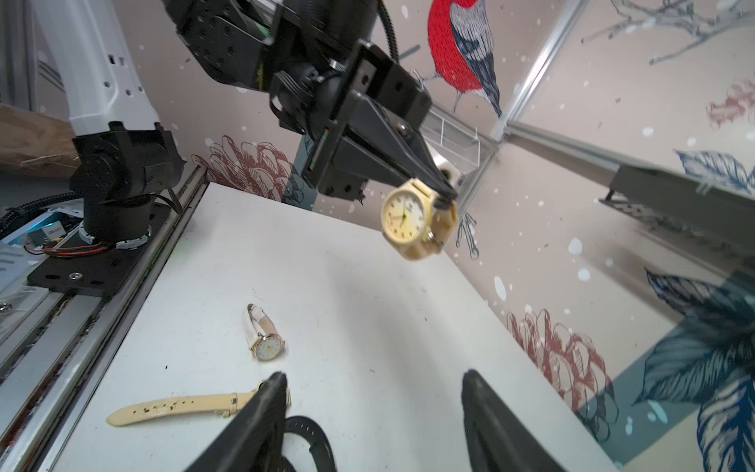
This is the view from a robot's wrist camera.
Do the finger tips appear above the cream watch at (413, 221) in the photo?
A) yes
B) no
B
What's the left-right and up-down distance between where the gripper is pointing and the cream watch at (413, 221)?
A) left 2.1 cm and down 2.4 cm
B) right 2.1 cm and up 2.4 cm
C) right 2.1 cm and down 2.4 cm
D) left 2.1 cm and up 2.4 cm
B
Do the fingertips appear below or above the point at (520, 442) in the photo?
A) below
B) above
B
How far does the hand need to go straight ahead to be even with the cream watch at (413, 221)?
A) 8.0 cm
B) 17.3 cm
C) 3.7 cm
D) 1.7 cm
A
